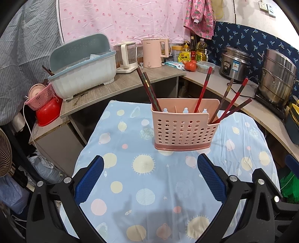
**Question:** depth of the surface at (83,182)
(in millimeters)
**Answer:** 66

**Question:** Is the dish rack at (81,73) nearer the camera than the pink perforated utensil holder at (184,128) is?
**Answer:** No

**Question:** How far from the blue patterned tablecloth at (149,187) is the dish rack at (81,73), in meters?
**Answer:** 0.575

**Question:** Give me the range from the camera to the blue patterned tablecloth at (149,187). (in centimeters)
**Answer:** 26.2

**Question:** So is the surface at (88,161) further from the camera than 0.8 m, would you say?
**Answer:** No

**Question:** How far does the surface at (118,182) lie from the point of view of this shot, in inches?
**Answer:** 10.7

